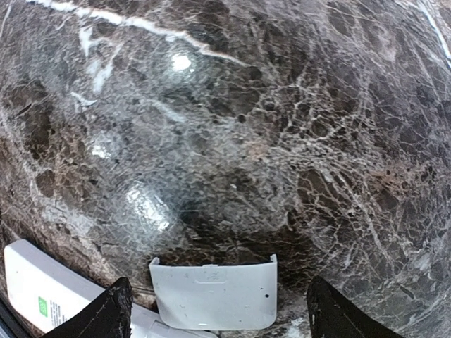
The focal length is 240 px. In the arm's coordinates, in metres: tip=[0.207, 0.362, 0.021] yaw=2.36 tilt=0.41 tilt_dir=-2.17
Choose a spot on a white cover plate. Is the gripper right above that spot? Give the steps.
White cover plate: pixel (207, 297)
Where the gripper would land: (219, 291)
Gap right in the image ≈ -0.005 m
Gap up in the image ≈ -0.004 m
Image right, in the arm's axes = (cos(yaw), sin(yaw)) = (cos(2.36), sin(2.36)) = (-0.710, 0.704)
Image up, in the arm's axes = (-sin(yaw), cos(yaw)) = (-0.704, -0.710)
Move = gap right · image right + gap up · image up = -0.005 · (-0.710, 0.704) + (-0.004) · (-0.704, -0.710) = (0.006, -0.001) m
Target = tip + move = (0.207, 0.362) + (0.006, -0.001) = (0.213, 0.361) m
Length of the move = √(0.006² + (-0.001)²) = 0.006 m
Lined up (within 0.02 m)? 0.006 < 0.02, so yes
